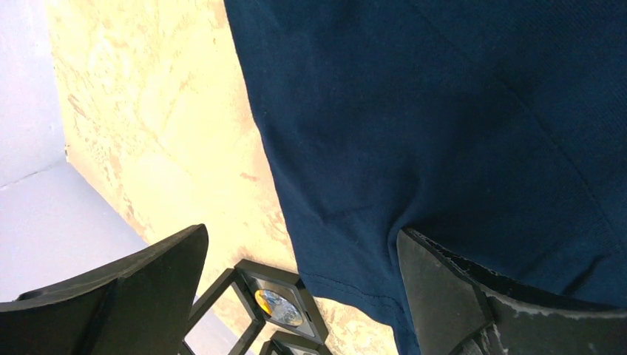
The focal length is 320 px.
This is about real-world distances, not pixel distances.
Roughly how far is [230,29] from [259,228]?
134mm

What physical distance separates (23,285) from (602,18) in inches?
20.17

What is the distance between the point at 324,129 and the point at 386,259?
7.5 cm

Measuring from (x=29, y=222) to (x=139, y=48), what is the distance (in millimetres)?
332

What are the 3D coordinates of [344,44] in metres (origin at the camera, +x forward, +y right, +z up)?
(0.113, 0.010, 0.048)

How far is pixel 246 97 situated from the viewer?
0.161 meters

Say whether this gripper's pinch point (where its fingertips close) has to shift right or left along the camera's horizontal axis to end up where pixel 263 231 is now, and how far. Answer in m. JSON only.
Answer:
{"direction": "left", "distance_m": 0.031}

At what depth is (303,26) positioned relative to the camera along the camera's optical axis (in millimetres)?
118

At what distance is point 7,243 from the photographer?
36.1 centimetres

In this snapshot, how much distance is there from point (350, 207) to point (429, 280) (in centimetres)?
5.9

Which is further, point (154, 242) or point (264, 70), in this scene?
point (154, 242)

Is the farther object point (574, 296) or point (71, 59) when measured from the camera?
point (71, 59)

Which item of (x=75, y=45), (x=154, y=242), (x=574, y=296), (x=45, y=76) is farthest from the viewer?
(x=154, y=242)

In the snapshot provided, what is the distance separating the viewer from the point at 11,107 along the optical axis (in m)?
0.290

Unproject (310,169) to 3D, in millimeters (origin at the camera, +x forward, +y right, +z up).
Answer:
(159, -4, 4)

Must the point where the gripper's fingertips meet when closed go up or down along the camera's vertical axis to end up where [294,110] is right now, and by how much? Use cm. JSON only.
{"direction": "up", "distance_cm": 5.5}

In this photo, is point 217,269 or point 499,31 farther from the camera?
point 217,269

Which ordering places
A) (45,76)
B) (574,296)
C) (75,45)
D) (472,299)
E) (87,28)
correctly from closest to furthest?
(472,299)
(574,296)
(87,28)
(75,45)
(45,76)

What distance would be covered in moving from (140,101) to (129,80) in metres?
0.015

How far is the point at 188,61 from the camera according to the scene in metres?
0.170

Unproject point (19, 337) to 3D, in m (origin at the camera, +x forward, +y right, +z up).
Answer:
(0.055, -0.051, -0.027)

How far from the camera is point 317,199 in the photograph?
167 millimetres

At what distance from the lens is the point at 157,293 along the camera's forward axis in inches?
3.96

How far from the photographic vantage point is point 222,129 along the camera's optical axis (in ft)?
0.612

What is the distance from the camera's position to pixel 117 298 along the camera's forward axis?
0.080 meters

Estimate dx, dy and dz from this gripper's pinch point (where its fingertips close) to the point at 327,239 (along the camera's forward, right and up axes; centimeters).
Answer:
(3.5, 1.3, -1.1)

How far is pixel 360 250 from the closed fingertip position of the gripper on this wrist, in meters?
0.041
